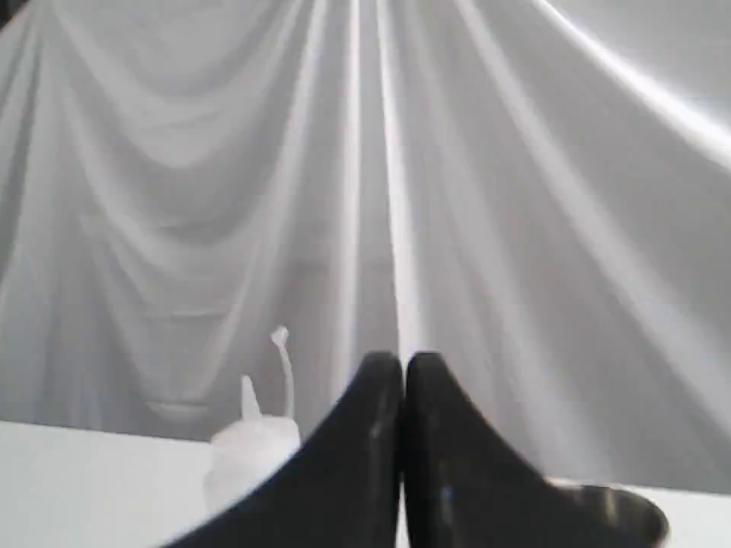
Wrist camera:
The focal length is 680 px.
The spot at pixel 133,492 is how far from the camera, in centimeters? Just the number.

74.8

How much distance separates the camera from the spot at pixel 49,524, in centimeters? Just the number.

69.6

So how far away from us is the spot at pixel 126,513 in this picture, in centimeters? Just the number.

70.4

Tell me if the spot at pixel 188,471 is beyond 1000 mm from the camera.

No

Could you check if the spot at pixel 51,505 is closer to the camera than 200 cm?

Yes

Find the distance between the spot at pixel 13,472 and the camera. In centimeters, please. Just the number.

82.8

